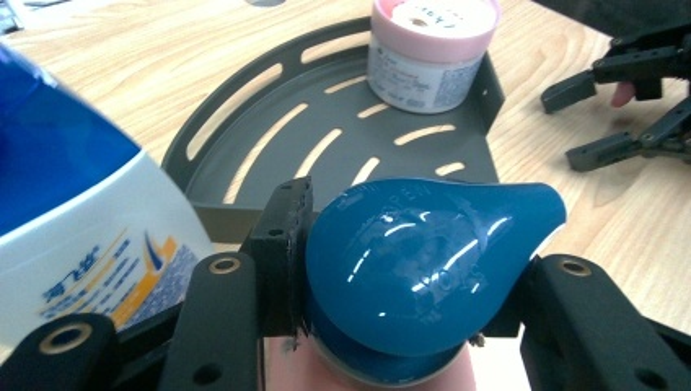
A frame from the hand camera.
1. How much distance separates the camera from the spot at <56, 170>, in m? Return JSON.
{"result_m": 0.069}
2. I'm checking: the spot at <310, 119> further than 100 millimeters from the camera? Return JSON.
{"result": true}
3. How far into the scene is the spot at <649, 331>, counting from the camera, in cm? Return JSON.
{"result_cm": 5.6}
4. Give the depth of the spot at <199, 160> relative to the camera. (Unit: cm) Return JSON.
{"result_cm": 24.7}
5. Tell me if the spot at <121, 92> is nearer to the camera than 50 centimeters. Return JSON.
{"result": true}
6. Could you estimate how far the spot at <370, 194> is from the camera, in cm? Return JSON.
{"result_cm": 8.4}
